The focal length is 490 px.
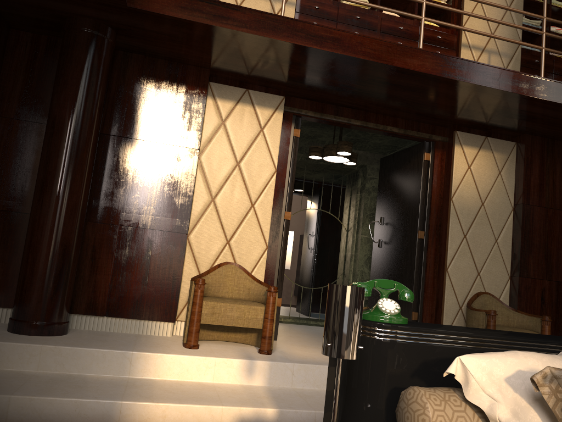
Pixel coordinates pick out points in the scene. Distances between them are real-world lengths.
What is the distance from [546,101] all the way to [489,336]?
2.62 meters

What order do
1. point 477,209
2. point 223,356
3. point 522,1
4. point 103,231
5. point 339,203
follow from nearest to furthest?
point 223,356, point 103,231, point 477,209, point 522,1, point 339,203

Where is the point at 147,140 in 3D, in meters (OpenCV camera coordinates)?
(-0.94, -0.49, 3.41)

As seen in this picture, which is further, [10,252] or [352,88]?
[352,88]

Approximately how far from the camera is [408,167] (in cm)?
442

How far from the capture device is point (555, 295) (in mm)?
4062

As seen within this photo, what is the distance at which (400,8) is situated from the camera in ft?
14.8

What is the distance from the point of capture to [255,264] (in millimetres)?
3585

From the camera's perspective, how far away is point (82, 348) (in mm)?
2572

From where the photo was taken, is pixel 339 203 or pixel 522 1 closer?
pixel 522 1

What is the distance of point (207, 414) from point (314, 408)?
536 millimetres

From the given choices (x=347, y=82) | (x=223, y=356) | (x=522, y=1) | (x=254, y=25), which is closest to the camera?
(x=223, y=356)

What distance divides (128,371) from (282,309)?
3.06 m

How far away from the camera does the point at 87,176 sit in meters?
3.00

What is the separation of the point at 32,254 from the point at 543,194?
12.9ft

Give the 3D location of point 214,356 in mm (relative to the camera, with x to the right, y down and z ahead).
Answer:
(-378, 824, 2761)

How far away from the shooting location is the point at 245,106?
3691 mm

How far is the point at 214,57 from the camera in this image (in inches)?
133

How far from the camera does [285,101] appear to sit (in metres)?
3.91

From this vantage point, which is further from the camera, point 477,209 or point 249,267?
point 477,209

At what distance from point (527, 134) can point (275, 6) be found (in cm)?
238

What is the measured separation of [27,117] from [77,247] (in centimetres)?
99

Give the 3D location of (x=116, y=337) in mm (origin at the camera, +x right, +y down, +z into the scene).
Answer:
(-1025, 786, 3025)
